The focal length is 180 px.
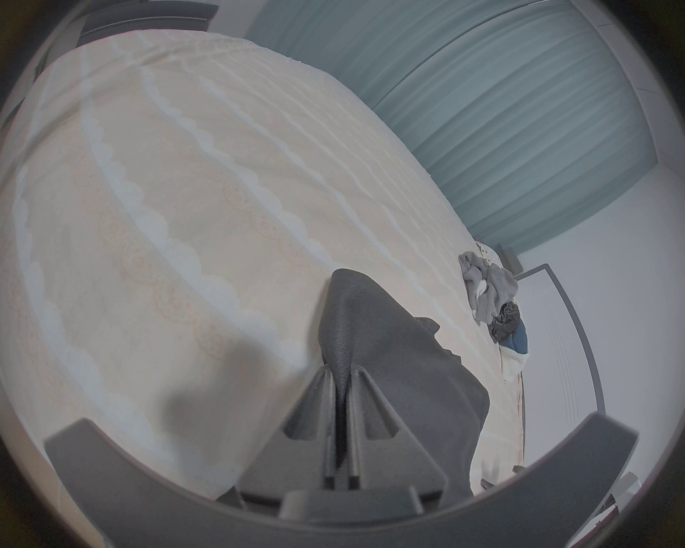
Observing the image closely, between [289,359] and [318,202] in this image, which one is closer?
[289,359]

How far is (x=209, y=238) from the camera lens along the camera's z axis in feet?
0.307

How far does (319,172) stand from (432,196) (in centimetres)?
62.2

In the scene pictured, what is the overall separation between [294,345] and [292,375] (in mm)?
18

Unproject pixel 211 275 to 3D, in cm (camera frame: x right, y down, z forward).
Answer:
(-7.0, 0.1, 8.7)

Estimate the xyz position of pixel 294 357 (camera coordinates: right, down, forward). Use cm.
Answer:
(-2.7, 4.8, 10.0)

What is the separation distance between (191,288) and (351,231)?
14.6 cm

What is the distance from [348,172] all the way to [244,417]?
0.904 feet

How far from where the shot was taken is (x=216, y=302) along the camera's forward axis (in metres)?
0.084

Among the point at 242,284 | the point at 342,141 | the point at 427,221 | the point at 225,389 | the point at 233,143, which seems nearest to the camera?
the point at 225,389

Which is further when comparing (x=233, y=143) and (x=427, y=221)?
(x=427, y=221)

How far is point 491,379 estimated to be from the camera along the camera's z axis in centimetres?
33.4

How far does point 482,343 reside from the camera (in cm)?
36.6

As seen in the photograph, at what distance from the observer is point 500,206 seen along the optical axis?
1.138 m

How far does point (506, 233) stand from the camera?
1284mm

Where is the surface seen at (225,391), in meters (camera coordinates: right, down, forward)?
(-0.055, 0.055, 0.070)

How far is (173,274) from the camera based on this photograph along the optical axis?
0.074 metres

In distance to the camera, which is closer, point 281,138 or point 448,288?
point 281,138

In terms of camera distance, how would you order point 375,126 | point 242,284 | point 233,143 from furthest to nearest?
1. point 375,126
2. point 233,143
3. point 242,284

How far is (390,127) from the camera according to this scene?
112.8cm

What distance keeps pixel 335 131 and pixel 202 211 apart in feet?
1.003

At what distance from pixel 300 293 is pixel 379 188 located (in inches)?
9.68

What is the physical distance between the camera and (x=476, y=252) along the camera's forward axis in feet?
3.051
